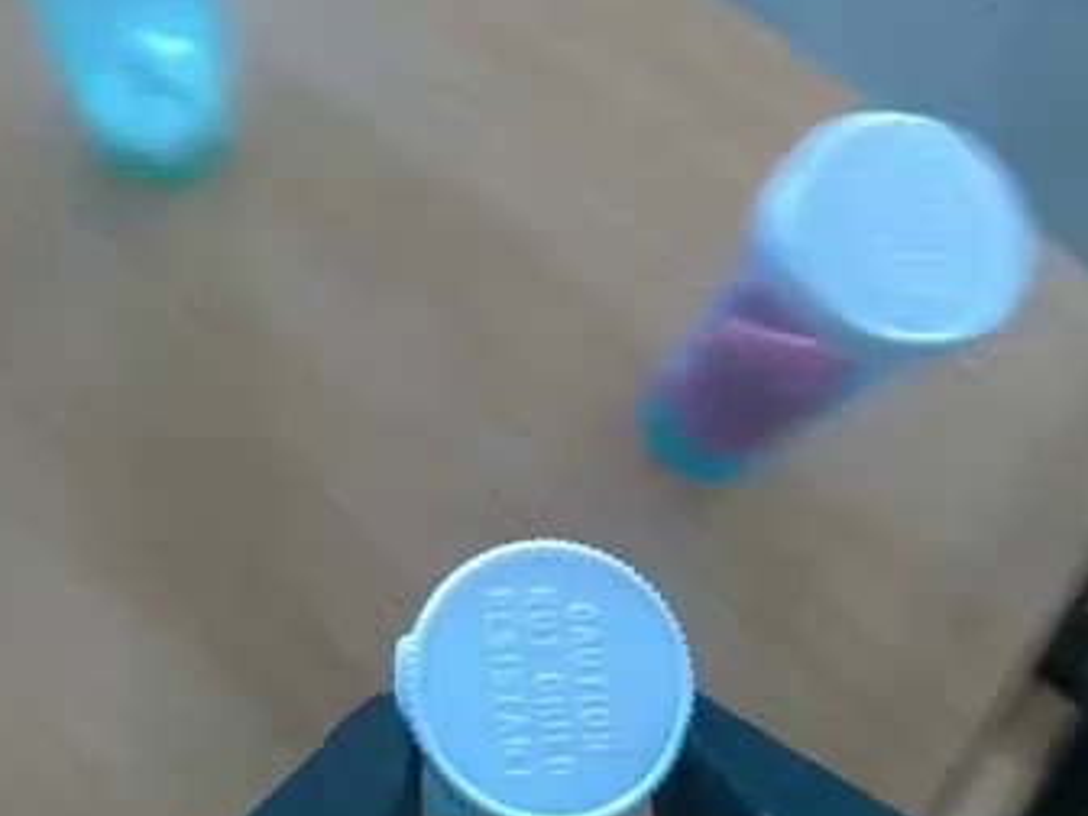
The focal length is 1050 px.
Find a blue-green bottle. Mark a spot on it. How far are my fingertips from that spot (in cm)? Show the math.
Where the fingertips would meet: pixel (548, 734), depth ≈ 10.9 cm
Blue-green bottle: pixel (134, 63), depth ≈ 14.2 cm
Forward = object depth - fingertip depth = 14.2 - 10.9 = 3.3 cm
Right of the fingertips ≈ -5.3 cm
Down from the fingertips ≈ -8.6 cm
Straight-line distance = √(forward² + right² + down²) = √(3.3² + (-5.3)² + (-8.6)²) = 10.6 cm
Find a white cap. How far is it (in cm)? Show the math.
Position in the image: (545, 684)
Edges: (416, 737), (681, 633)
Size in the image = √((681 - 416)² + (737 - 633)²) = 285 px
Real size ≈ 2.7 cm
Distance = focal length · real size / size in the image = 1050 · 2.7 / 285 = 9.9 cm
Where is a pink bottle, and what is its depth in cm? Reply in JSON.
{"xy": [837, 296], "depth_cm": 10.6}
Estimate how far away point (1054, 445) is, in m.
0.174
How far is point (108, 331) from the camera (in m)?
0.164
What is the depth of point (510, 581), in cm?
10.1
